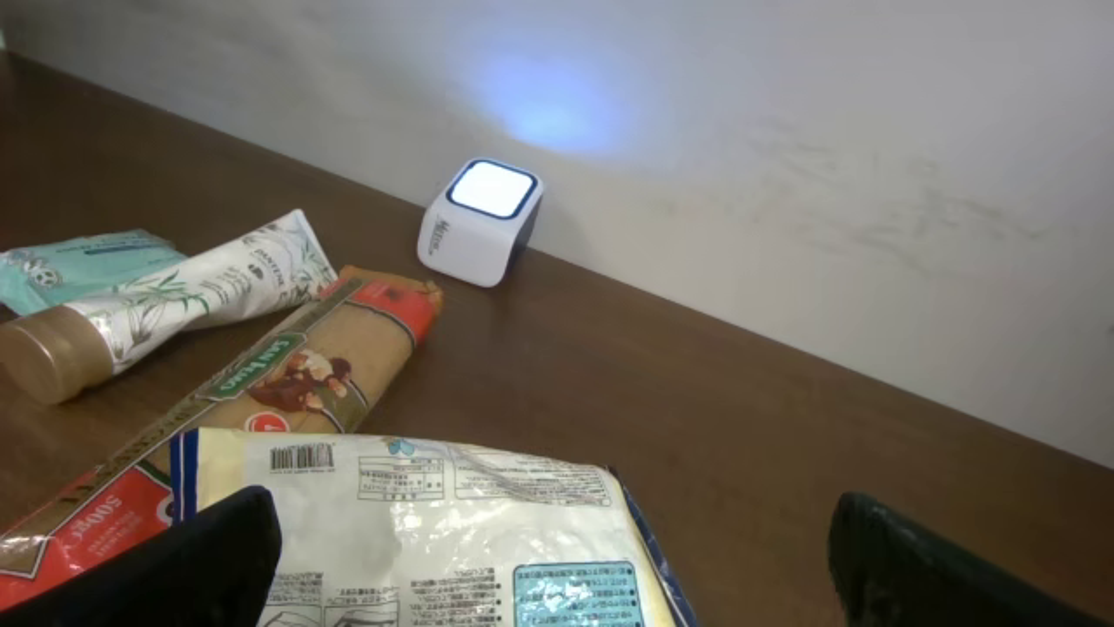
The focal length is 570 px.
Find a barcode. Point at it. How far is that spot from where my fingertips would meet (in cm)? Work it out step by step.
Where the fingertips would meet: pixel (550, 518), depth ≈ 9.5 cm
Barcode: pixel (307, 455), depth ≈ 25.1 cm
Ahead = object depth − fingertip depth = 25.1 − 9.5 = 15.6 cm
Right of the fingertips ≈ -10.9 cm
Down from the fingertips ≈ 2.9 cm
Straight-line distance = √(ahead² + right² + down²) = √(15.6² + (-10.9)² + 2.9²) = 19.3 cm
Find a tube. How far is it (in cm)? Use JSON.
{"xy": [75, 342], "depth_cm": 29.5}
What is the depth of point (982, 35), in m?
0.46
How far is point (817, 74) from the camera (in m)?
0.51
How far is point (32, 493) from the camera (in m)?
0.26
